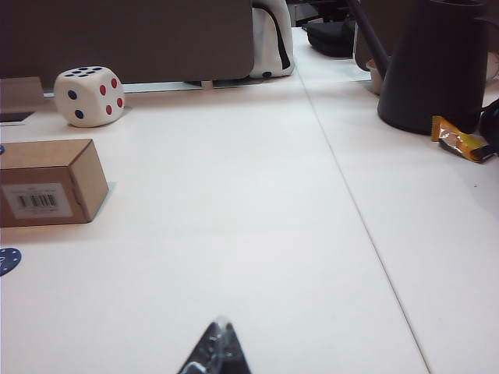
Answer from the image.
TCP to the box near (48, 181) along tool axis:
22.9 centimeters
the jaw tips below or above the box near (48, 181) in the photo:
Below
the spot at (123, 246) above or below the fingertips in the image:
Above
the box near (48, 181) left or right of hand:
Left
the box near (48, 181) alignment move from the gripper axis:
Left: 19.4 centimeters, down: 9.4 centimeters
